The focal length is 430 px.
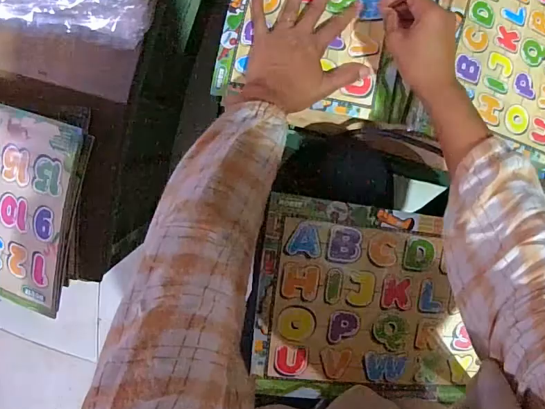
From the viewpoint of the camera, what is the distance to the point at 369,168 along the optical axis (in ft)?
1.63

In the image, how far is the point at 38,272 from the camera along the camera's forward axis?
1.384 feet

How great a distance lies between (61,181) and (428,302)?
0.41 meters

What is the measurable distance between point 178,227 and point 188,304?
5.7 centimetres

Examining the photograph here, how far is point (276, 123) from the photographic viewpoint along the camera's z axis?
1.294 feet

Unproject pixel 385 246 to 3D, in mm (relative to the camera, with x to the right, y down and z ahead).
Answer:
(111, 42, 413)

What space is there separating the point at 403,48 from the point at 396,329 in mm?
284

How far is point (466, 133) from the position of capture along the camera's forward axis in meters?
0.34

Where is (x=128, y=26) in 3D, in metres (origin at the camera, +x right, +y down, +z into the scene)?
(-0.174, -0.199, 0.441)

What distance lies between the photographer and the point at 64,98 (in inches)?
19.21

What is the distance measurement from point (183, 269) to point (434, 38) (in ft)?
0.98

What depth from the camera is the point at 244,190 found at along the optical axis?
1.089 feet

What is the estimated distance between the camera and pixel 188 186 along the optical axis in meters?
0.32

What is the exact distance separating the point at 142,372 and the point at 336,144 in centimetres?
36.6

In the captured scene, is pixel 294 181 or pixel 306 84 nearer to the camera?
pixel 306 84

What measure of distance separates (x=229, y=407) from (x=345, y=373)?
0.22 metres

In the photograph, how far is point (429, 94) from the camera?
36.3 cm

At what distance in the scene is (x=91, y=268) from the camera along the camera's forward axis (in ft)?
1.73

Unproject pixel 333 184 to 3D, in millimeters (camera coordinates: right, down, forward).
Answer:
(72, -24, 505)
